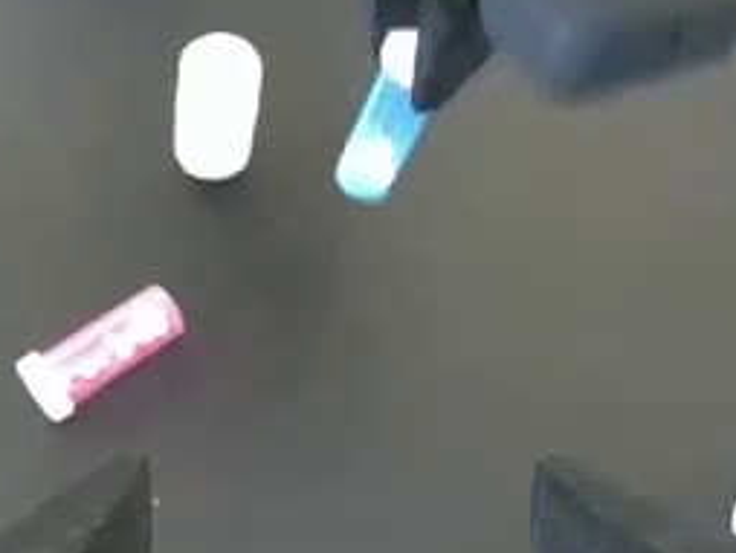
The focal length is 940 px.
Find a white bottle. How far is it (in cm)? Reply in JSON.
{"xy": [218, 102], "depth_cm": 36.8}
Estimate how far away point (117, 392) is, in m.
0.373
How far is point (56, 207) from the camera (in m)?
0.403
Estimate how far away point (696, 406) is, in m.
0.398
